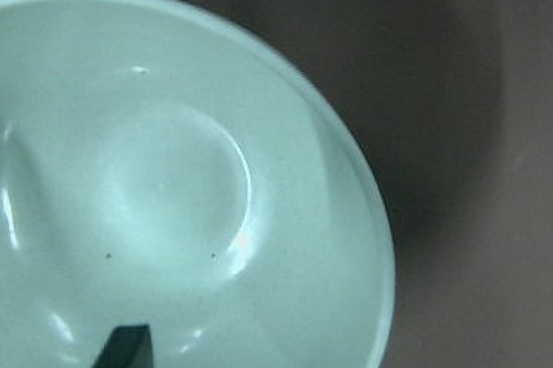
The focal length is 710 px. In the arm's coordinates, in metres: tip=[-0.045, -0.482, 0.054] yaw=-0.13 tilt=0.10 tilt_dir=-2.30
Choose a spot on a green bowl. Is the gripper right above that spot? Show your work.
Green bowl: at (69, 164)
Where the gripper would land: (363, 326)
Offset right in the picture ≈ -0.086 m
Offset up in the picture ≈ 0.024 m
Picture right, in the arm's axes = (cos(yaw), sin(yaw)) = (cos(-0.13), sin(-0.13)) = (0.992, -0.130)
Picture up, in the arm's axes = (-sin(yaw), cos(yaw)) = (0.130, 0.992)
Move = offset right · picture right + offset up · picture up = -0.086 · (0.992, -0.130) + 0.024 · (0.130, 0.992) = (-0.082, 0.035) m
Goal = tip + move = (-0.045, -0.482) + (-0.082, 0.035) = (-0.127, -0.447) m
Length of the move = √((-0.082)² + 0.035²) = 0.089 m
Lined up (within 0.02 m)? 0.089 ≥ 0.02, so no
